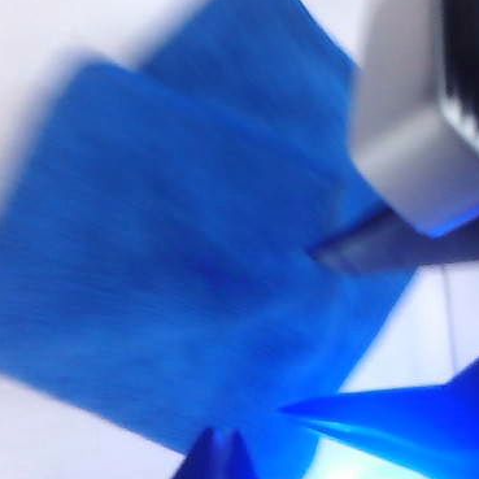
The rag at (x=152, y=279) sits 130 millimeters from the gripper's fingertips.
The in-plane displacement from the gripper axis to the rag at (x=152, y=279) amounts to 39 millimeters to the left and 53 millimeters down.
